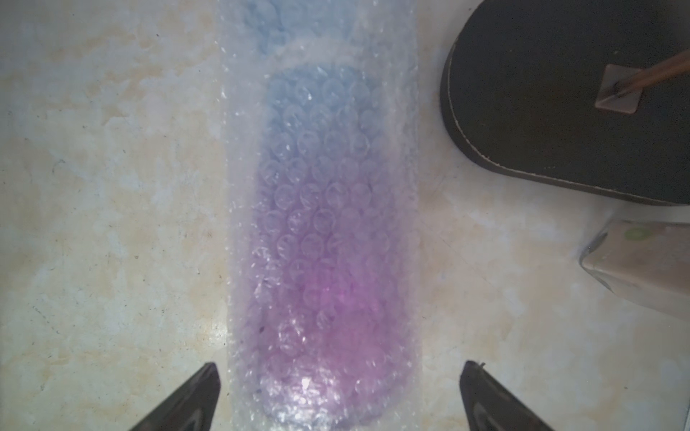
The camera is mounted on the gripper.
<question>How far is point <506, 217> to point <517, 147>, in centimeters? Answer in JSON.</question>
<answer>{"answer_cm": 5}</answer>
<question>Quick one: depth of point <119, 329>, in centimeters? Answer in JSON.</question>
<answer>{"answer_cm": 23}</answer>
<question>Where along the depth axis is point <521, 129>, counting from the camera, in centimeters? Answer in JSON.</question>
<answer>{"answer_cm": 17}</answer>
